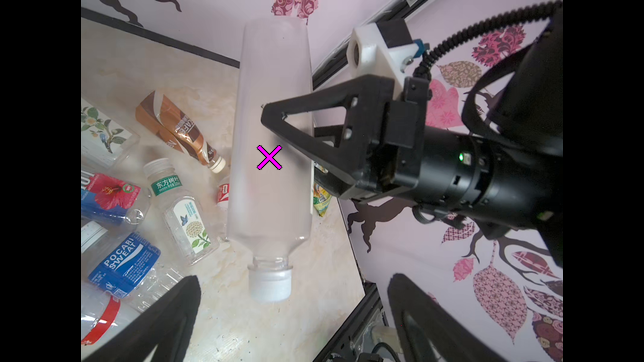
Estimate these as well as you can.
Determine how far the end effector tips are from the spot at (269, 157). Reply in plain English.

From the end effector fingertips to the spot at (269, 157) it is 0.081 m.

